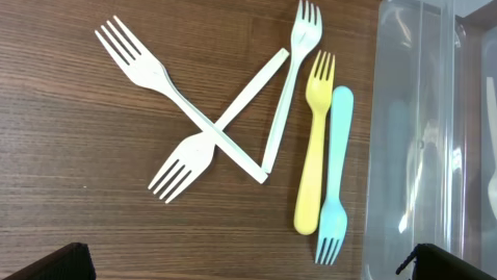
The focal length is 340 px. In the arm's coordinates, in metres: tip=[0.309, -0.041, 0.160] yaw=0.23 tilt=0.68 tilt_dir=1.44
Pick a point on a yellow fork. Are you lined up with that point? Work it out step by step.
Yellow fork: pixel (319, 85)
Where the gripper would land if lowered vertically: (190, 220)
Gap right in the image ≈ 0.108 m
Gap up in the image ≈ 0.116 m
Image right, in the arm's axes = (cos(yaw), sin(yaw)) = (cos(0.23), sin(0.23)) = (0.974, 0.228)
Image up, in the arm's axes = (-sin(yaw), cos(yaw)) = (-0.228, 0.974)
Move = gap right × image right + gap up × image up = 0.108 × (0.974, 0.228) + 0.116 × (-0.228, 0.974) = (0.079, 0.138) m
Target = tip + move = (0.309, -0.041) + (0.079, 0.138) = (0.388, 0.097) m
Length of the move = √(0.079² + 0.138²) = 0.159 m
Lined up (within 0.02 m)? 0.159 ≥ 0.02, so no
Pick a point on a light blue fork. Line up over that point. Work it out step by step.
Light blue fork: pixel (333, 224)
Where the gripper would land if lowered vertically: (190, 220)
Gap right in the image ≈ 0.117 m
Gap up in the image ≈ -0.004 m
Image right, in the arm's axes = (cos(yaw), sin(yaw)) = (cos(0.23), sin(0.23)) = (0.974, 0.228)
Image up, in the arm's axes = (-sin(yaw), cos(yaw)) = (-0.228, 0.974)
Move = gap right × image right + gap up × image up = 0.117 × (0.974, 0.228) + (-0.004) × (-0.228, 0.974) = (0.115, 0.023) m
Target = tip + move = (0.309, -0.041) + (0.115, 0.023) = (0.424, -0.018) m
Length of the move = √(0.115² + 0.023²) = 0.117 m
Lined up before the move (within 0.02 m)? 0.117 ≥ 0.02, so no
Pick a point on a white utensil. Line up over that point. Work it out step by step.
White utensil: pixel (141, 67)
Where the gripper would land if lowered vertically: (190, 220)
Gap right in the image ≈ -0.043 m
Gap up in the image ≈ 0.117 m
Image right, in the arm's axes = (cos(yaw), sin(yaw)) = (cos(0.23), sin(0.23)) = (0.974, 0.228)
Image up, in the arm's axes = (-sin(yaw), cos(yaw)) = (-0.228, 0.974)
Move = gap right × image right + gap up × image up = -0.043 × (0.974, 0.228) + 0.117 × (-0.228, 0.974) = (-0.069, 0.104) m
Target = tip + move = (0.309, -0.041) + (-0.069, 0.104) = (0.240, 0.063) m
Length of the move = √((-0.069)² + 0.104²) = 0.125 m
Lined up before the move (within 0.02 m)? 0.125 ≥ 0.02, so no
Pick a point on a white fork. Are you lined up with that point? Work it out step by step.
White fork: pixel (308, 28)
Where the gripper would land if lowered vertically: (190, 220)
Gap right in the image ≈ 0.094 m
Gap up in the image ≈ 0.166 m
Image right, in the arm's axes = (cos(yaw), sin(yaw)) = (cos(0.23), sin(0.23)) = (0.974, 0.228)
Image up, in the arm's axes = (-sin(yaw), cos(yaw)) = (-0.228, 0.974)
Move = gap right × image right + gap up × image up = 0.094 × (0.974, 0.228) + 0.166 × (-0.228, 0.974) = (0.054, 0.183) m
Target = tip + move = (0.309, -0.041) + (0.054, 0.183) = (0.363, 0.142) m
Length of the move = √(0.054² + 0.183²) = 0.191 m
Lined up (within 0.02 m)? 0.191 ≥ 0.02, so no
